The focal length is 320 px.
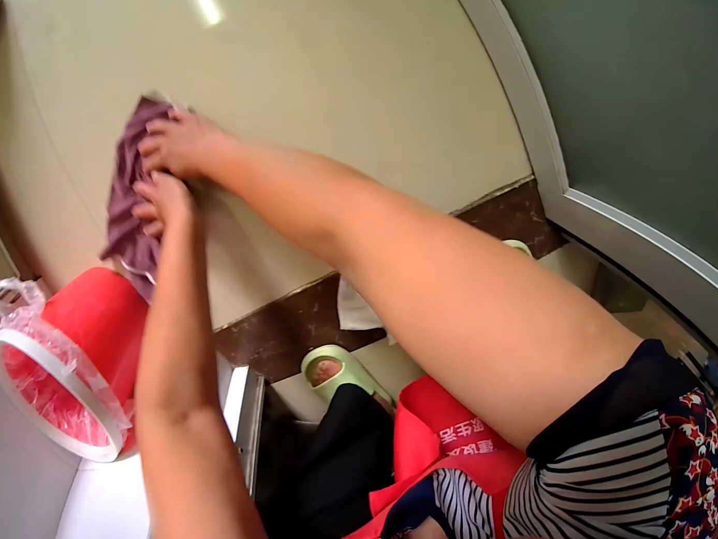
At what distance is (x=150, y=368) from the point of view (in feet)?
0.760

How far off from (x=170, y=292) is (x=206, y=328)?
0.053m

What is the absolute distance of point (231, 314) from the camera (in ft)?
1.780

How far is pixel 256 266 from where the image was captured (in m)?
0.502

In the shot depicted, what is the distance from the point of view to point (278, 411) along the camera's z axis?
0.666 metres

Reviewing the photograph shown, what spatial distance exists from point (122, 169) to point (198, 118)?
0.540 ft

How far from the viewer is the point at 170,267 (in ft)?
0.971

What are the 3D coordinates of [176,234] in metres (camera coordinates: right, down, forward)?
(-0.206, -0.041, 0.318)

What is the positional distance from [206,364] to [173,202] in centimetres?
20.0

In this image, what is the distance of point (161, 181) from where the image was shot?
35.4 centimetres

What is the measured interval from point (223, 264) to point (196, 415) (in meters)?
0.312

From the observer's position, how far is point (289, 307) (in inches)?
21.25

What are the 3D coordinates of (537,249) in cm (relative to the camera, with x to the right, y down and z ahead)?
(35.4, -3.9, 56.0)

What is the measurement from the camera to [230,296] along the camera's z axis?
1.731 ft

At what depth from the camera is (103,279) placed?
0.427 m

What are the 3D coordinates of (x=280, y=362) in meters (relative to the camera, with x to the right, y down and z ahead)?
(-0.154, 0.182, 0.596)
